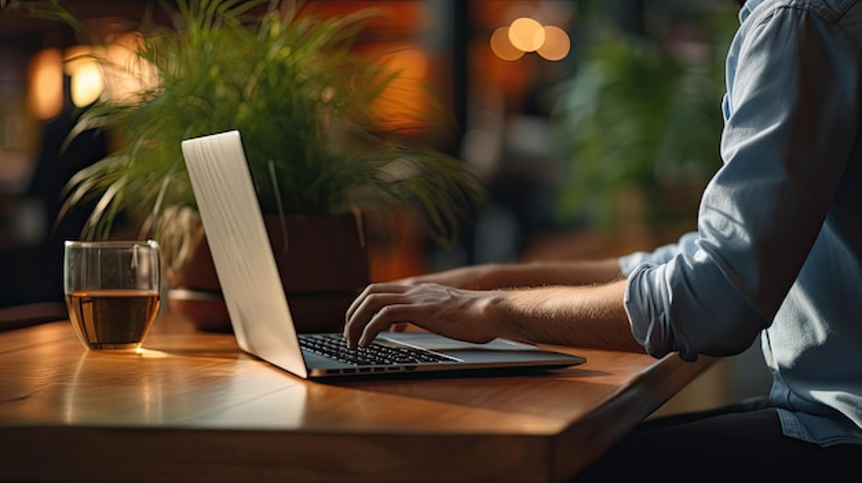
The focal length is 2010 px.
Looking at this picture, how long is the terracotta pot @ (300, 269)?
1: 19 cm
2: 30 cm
1
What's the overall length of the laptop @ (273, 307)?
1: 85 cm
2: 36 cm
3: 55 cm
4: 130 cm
2
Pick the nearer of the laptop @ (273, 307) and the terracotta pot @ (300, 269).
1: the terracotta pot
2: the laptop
2
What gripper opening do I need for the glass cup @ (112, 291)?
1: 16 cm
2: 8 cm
2
